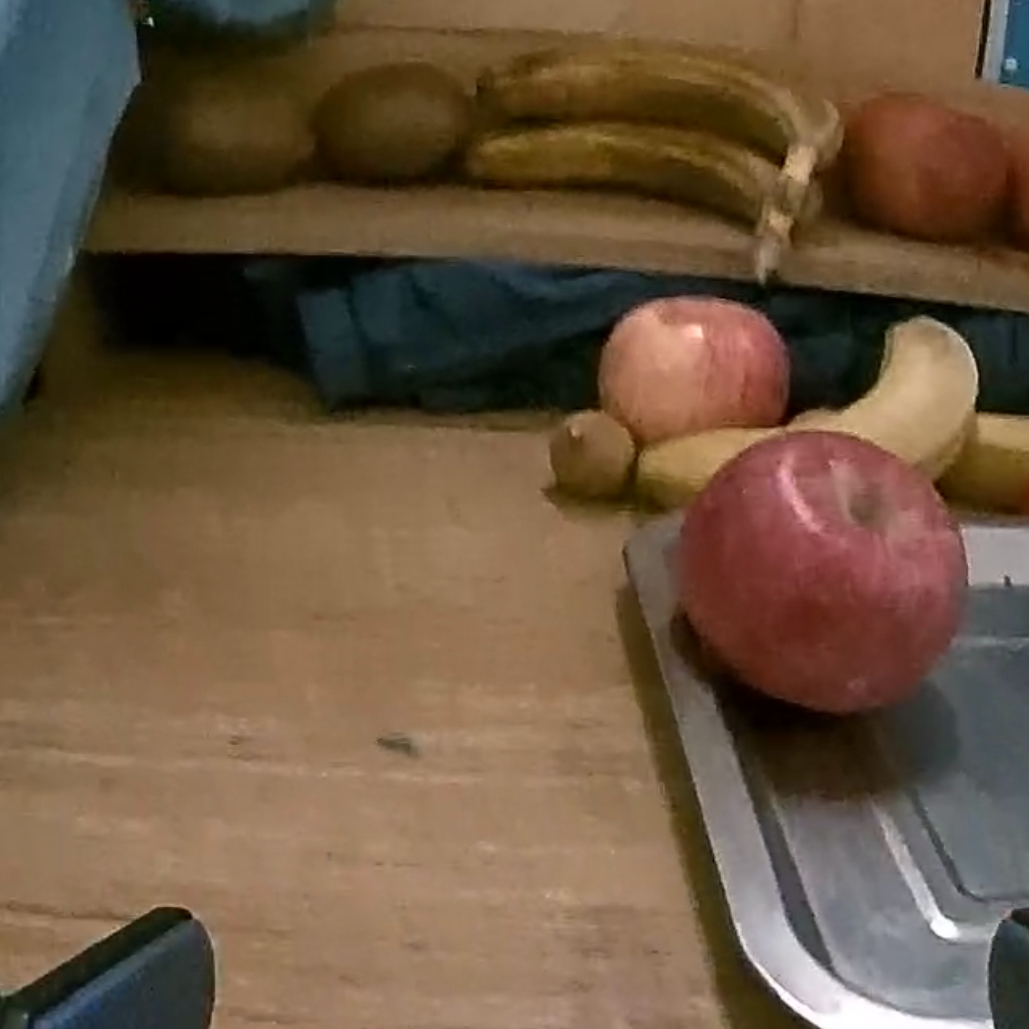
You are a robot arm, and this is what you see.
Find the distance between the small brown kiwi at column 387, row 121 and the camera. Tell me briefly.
Looks like 43.4 cm.
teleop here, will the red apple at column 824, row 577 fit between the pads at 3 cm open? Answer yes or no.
No.
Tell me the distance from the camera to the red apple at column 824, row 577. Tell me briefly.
The depth is 24.6 cm.
